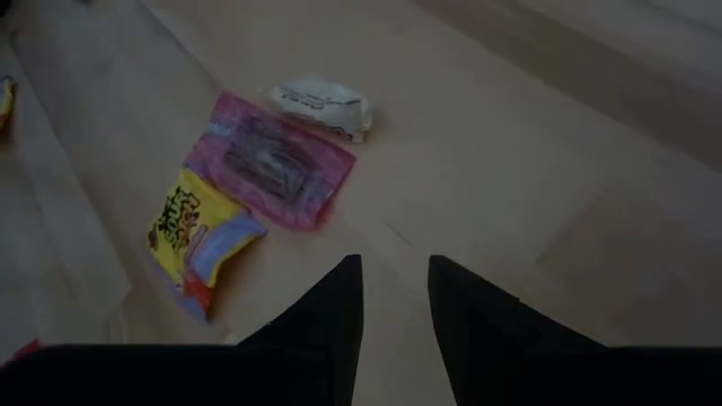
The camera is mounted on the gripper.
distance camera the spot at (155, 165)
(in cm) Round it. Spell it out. Twenty-six centimetres
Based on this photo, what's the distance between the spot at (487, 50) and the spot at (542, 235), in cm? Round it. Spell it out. Nine centimetres
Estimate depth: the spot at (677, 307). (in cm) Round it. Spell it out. Thirteen centimetres
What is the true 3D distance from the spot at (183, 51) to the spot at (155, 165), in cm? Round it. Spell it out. Nine centimetres
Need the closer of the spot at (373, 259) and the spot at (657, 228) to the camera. The spot at (657, 228)
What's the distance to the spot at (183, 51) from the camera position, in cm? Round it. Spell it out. Twenty-eight centimetres
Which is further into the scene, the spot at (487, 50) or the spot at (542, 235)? The spot at (487, 50)
